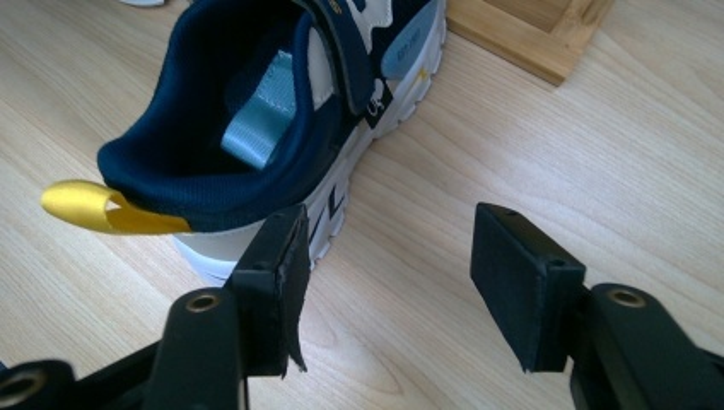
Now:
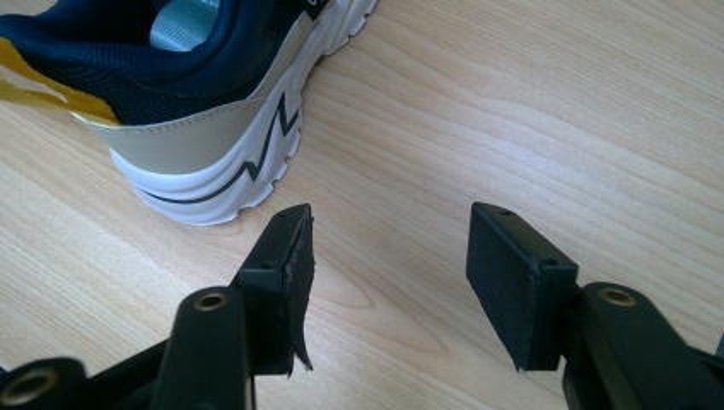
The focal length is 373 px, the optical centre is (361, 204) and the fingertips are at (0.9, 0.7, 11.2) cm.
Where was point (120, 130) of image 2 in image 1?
[190, 235]
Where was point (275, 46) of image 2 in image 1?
[335, 154]
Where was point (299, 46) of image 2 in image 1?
[355, 143]
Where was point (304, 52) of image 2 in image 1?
[359, 146]
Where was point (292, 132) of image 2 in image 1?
[338, 213]
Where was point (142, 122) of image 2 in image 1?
[211, 230]
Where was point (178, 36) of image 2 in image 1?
[252, 141]
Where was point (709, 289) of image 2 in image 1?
out of view
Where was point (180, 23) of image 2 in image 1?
[254, 128]
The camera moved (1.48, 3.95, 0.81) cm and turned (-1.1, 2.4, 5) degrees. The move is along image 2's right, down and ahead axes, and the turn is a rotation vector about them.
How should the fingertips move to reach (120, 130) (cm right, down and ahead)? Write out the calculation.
Same point in image 1: (190, 235)
Lens distortion: small
Corrected for the turn = (190, 235) rotated by (1.1, -2.4, -5) degrees = (174, 244)
Disparity in y = 244 − 130 = 114 px
Pixels from centre = 244 − 204 = 40 px
Depth = (focal length × move down − pixels from centre × move ahead) / disparity = (373 × 3.95 − 40 × 0.81) / 114 = (1473.35 − 32.4) / 114 = 1440.95 / 114 = 12.6 cm
Right of the camera = (x − centre x) × depth / focal length = (120 − 361) × 12.6 / 373 = -8.1 cm
Down from the camera = (y − centre y) × depth / focal length = (130 − 204) × 12.6 / 373 = -2.5 cm
From the fingertips = (right, down, depth) − fingertips = (-8.1, -2.5, 12.6) − (0.9, 0.7, 11.2) = (-9.0, -3.2, 1.4) cm
Between the fingers? no
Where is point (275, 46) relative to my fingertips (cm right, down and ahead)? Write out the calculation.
Same point in image 1: (335, 154)
Lens distortion: small
Corrected for the turn = (335, 154) rotated by (1.1, -2.4, -5) degrees = (315, 150)
Disparity in y = 150 − 46 = 104 px
Pixels from centre = 150 − 204 = -54 px
Depth = (focal length × move down − pixels from centre × move ahead) / disparity = (373 × 3.95 − (-54) × 0.81) / 104 = (1473.35 − (-43.74)) / 104 = 1517.09 / 104 = 14.6 cm
Right of the camera = (x − centre x) × depth / focal length = (275 − 361) × 14.6 / 373 = -3.4 cm
Down from the camera = (y − centre y) × depth / focal length = (46 − 204) × 14.6 / 373 = -6.2 cm
From the fingertips = (right, down, depth) − fingertips = (-3.4, -6.2, 14.6) − (0.9, 0.7, 11.2) = (-4.3, -6.9, 3.4) cm
Between the fingers? no
